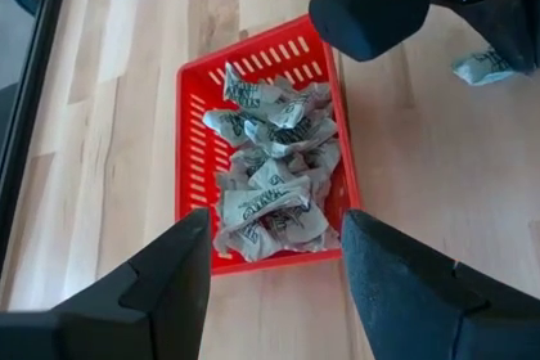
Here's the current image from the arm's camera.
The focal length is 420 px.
Your fingertips get to the red basket at <286, 52> if you move the hand 2.1 centimetres right, 2.4 centimetres up and 19.6 centimetres forward.
